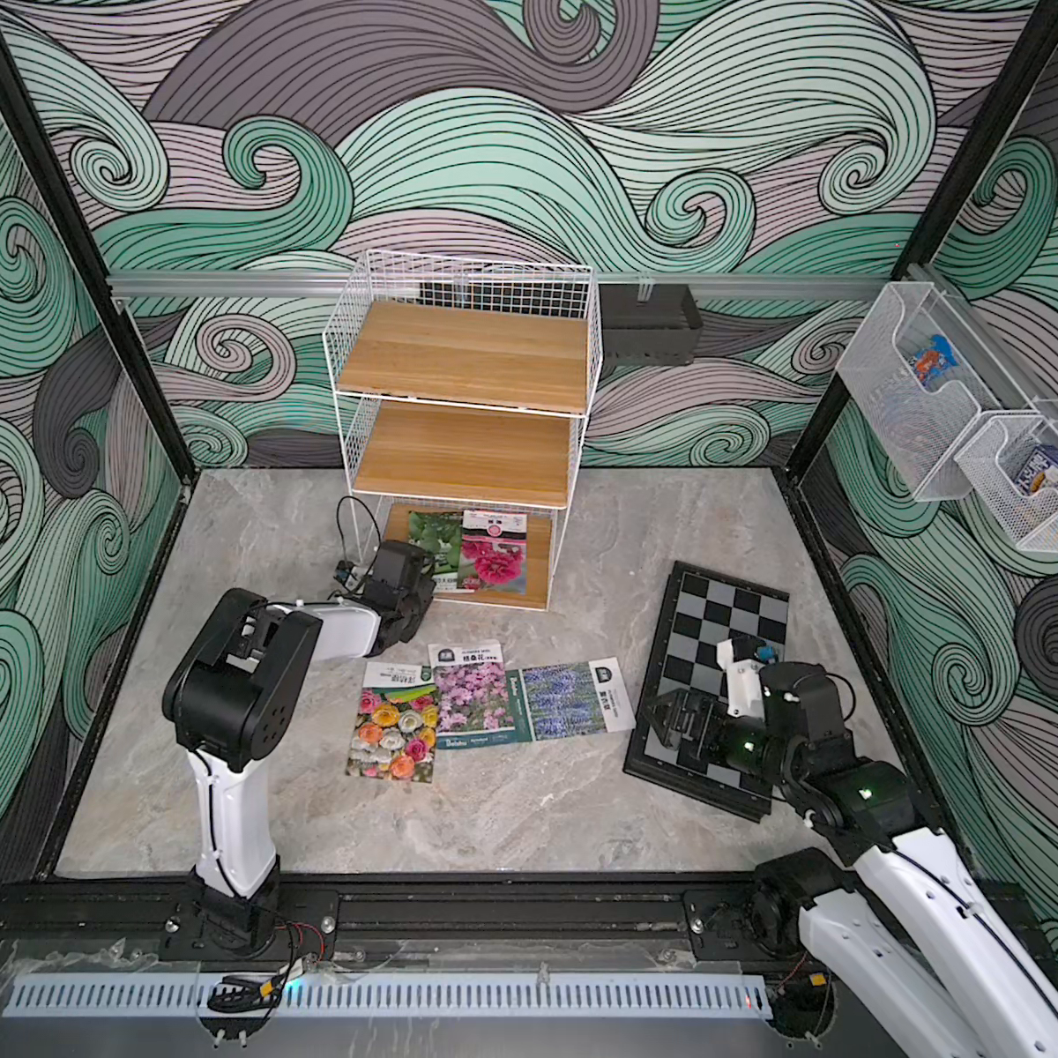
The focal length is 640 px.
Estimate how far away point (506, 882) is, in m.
0.793
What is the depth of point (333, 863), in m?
0.799
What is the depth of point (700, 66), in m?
0.778
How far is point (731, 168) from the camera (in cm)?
86.3
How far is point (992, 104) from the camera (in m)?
0.792
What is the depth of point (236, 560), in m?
1.107
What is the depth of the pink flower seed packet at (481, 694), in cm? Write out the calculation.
Opposite edges: (476, 641), (486, 747)
Actual size ≈ 15.9 cm
Apparent size = sqrt((486 - 476)^2 + (747 - 641)^2) = 106 px
Distance from the camera = focal length * actual size / apparent size = 640 * 15.9 / 106 = 96.0 cm
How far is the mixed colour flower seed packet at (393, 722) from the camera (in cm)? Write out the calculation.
Opposite edges: (351, 721), (435, 723)
Actual size ≈ 11.8 cm
Apparent size = sqrt((435 - 351)^2 + (723 - 721)^2) = 84 px
Distance from the camera = focal length * actual size / apparent size = 640 * 11.8 / 84 = 89.9 cm
